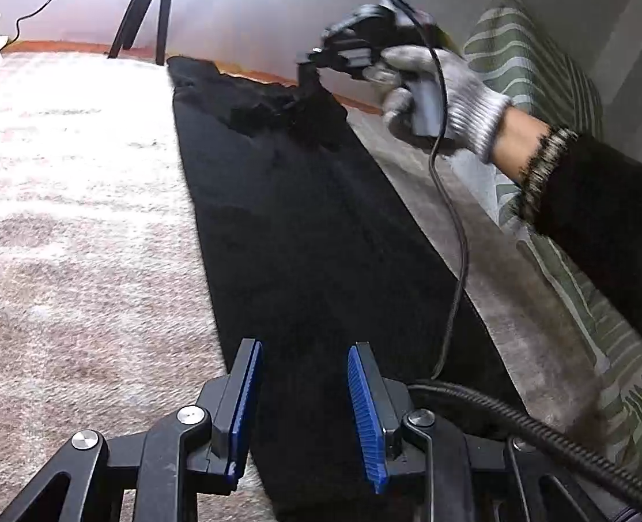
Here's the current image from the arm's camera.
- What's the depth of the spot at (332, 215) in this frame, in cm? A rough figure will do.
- I'd estimate 29 cm.
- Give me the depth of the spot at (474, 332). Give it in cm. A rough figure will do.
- About 27 cm.
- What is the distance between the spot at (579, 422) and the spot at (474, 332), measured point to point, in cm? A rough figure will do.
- Best guess: 17 cm.
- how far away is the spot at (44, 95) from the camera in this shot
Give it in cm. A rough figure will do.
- I'd say 25 cm.
